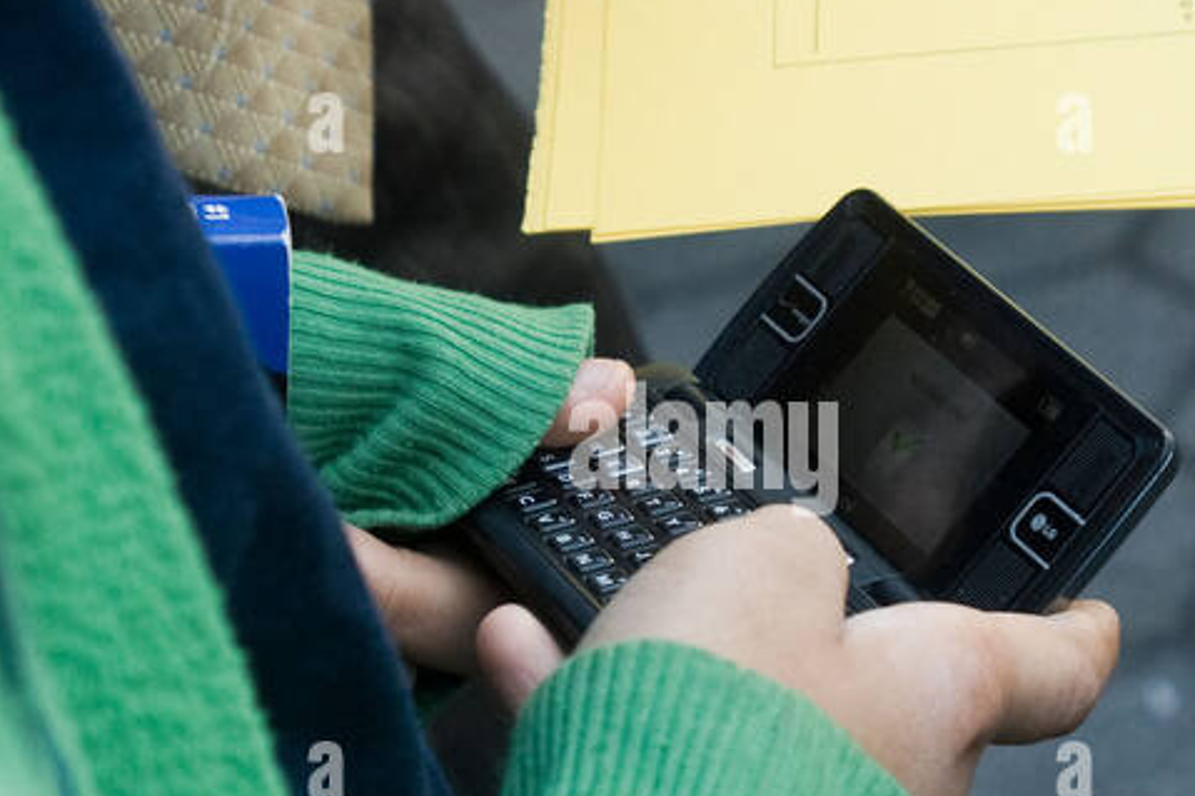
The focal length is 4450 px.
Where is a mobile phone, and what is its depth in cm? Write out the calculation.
Position in the image: (854, 442)
Endpoints: (472, 512), (1158, 422)
Size in the image = √((1158 - 472)² + (512 - 422)²) = 692 px
Actual size ≈ 14.2 cm
Depth = focal length × actual size / size in the image = 4450 × 14.2 / 692 = 91.3 cm
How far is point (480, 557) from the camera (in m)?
0.90
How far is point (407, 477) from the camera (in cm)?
90.0
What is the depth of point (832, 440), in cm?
93.1
